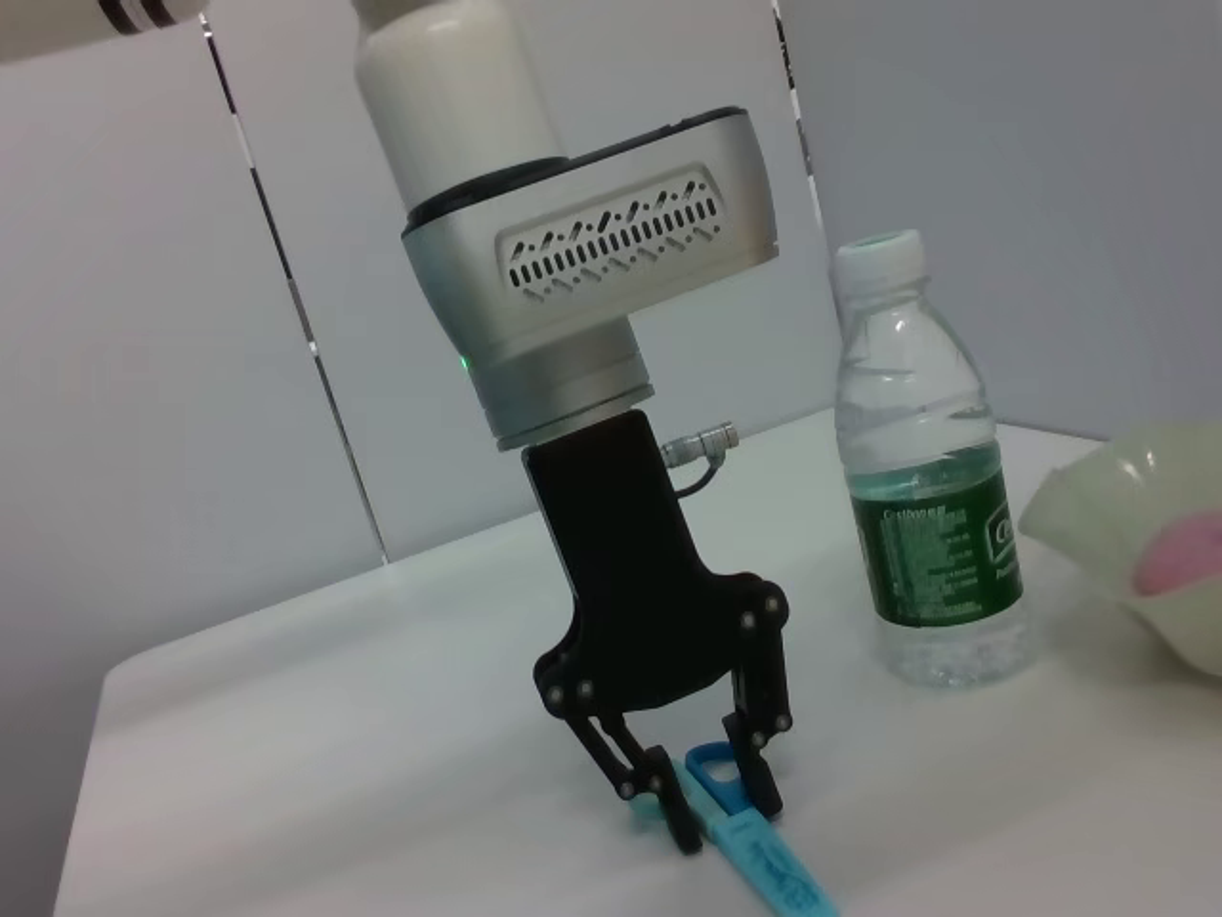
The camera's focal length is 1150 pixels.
A ruler laid along the bottle located at [927, 495] would read about 178 mm.
Edge to edge, the bottle located at [927, 495] spans 59 mm.
The range from the camera to the bottle located at [927, 495] is 438 mm.
